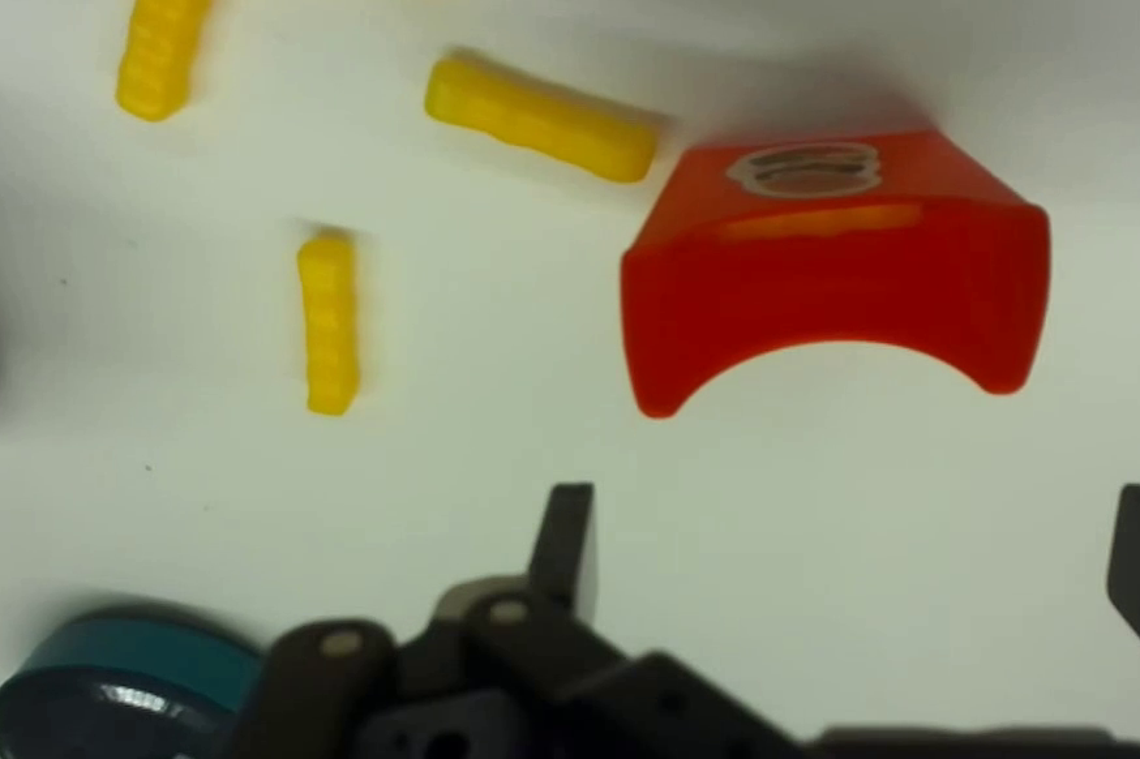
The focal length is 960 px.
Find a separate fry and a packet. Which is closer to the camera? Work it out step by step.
Separate fry: pixel (330, 322), depth ≈ 25.5 cm
Packet: pixel (840, 275), depth ≈ 17.9 cm
Depths: 17.9 < 25.5
Closer: packet
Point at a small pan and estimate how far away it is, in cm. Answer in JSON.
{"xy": [116, 724], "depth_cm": 32.9}
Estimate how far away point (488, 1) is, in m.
0.214
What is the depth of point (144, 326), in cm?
27.4
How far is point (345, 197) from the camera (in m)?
0.245
